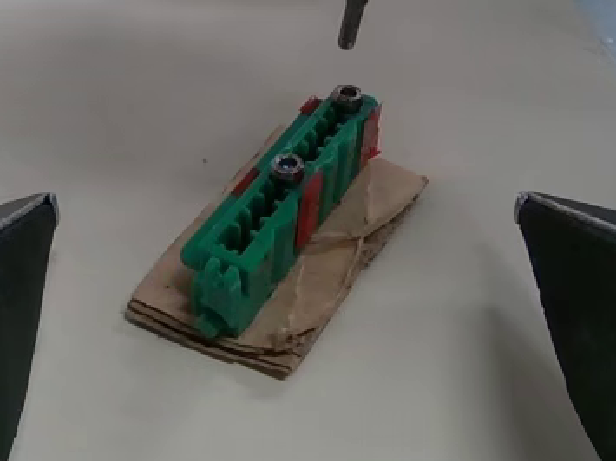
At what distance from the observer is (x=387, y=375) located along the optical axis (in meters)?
0.098

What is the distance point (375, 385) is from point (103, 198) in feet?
0.178

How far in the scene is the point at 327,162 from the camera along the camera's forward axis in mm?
107

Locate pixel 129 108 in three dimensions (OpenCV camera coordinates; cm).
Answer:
(-3.5, -2.4, 13.1)

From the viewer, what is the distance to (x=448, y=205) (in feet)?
0.398

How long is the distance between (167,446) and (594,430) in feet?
0.174

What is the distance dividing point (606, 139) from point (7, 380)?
0.114 m

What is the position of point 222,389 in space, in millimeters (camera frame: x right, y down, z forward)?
(-12, 21, 94)

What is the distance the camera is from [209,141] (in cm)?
12.6

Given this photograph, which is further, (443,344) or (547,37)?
(547,37)

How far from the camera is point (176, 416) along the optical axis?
0.090 meters

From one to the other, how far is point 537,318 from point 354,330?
27mm

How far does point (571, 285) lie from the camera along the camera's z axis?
0.092 meters

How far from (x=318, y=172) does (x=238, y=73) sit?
0.046m

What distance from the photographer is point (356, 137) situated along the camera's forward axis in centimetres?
11.5

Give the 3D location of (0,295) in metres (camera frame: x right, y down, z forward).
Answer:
(-0.035, 0.007, 0.075)

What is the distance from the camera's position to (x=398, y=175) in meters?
0.124

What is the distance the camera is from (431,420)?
9.4 cm

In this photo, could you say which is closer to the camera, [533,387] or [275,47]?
[533,387]

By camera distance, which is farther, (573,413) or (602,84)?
(602,84)

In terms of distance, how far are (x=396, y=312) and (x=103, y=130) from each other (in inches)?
2.50
